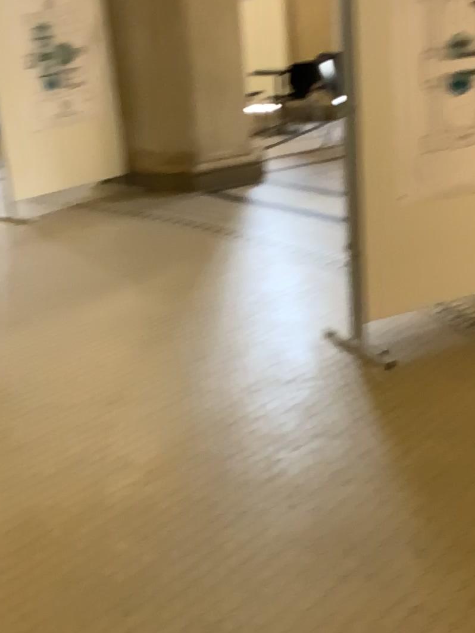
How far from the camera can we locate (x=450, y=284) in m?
4.23

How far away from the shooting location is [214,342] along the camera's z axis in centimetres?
436

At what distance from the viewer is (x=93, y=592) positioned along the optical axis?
2.57 metres

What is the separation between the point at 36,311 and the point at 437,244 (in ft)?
6.88

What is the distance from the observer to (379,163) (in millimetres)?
3840

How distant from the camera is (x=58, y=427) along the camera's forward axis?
3603 mm

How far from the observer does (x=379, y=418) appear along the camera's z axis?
11.4 feet

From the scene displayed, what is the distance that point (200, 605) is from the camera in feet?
8.12

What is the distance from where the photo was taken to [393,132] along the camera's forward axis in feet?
12.6

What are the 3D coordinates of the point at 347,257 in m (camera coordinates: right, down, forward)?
(0.48, -0.25, 4.07)

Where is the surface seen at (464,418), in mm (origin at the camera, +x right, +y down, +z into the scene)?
(825, 371, 3402)

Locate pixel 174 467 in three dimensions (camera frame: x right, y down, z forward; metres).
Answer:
(-0.21, 0.51, 3.22)

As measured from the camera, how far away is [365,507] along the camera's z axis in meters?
2.87
